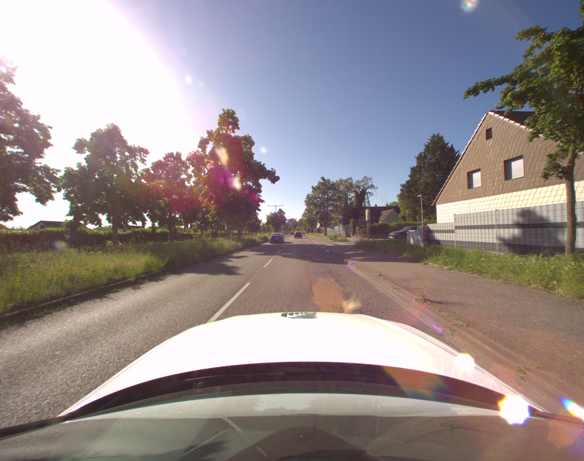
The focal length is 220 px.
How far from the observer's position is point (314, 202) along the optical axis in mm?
41835

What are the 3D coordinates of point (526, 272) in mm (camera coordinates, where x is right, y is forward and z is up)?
(5082, 4812, -939)

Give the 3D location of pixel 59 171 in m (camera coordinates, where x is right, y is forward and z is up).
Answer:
(-19.37, 17.90, 4.64)

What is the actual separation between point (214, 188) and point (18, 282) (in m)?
15.8

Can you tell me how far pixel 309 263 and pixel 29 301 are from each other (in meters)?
8.52

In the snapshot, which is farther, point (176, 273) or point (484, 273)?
point (176, 273)

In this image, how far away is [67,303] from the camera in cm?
498

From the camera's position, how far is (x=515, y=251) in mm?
8702

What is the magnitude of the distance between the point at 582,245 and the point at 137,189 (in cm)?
3499

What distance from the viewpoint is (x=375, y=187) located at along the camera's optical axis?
176 ft

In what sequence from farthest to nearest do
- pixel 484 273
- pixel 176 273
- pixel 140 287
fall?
pixel 176 273
pixel 140 287
pixel 484 273

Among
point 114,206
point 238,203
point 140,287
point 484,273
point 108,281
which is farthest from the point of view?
point 114,206

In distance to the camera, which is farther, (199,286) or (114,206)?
(114,206)

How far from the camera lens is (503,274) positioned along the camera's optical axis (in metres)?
5.27

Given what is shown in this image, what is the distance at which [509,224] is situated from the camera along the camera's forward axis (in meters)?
8.92

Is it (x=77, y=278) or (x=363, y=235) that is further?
(x=363, y=235)

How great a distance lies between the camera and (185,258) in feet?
34.5

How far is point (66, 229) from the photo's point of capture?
24194mm

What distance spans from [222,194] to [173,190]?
21.0 m

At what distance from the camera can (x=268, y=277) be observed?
7.56 m

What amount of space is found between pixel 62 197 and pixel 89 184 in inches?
119

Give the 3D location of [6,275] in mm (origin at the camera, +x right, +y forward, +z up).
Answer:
(-6394, 4822, -1015)

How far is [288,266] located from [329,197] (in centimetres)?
3228
